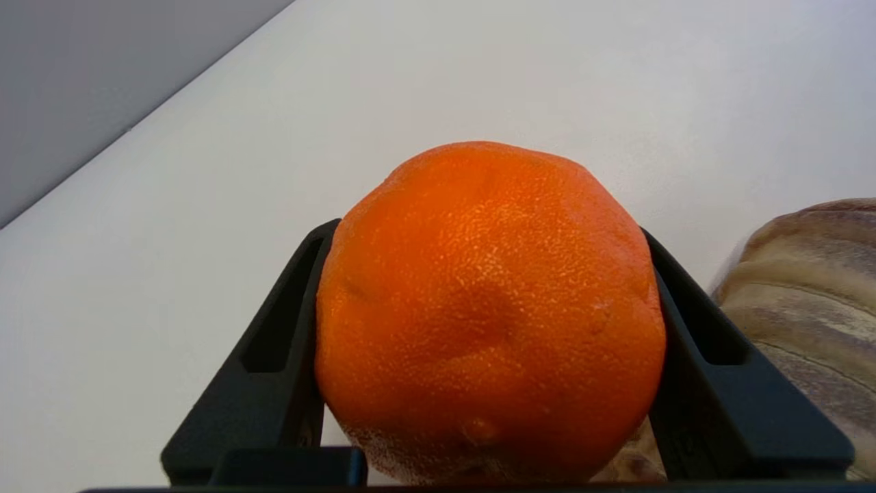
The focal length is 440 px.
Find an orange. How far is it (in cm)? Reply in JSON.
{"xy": [491, 333], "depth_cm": 6.6}
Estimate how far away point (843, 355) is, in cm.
10.3
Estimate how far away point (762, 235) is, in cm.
13.4
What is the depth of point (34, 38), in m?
0.14
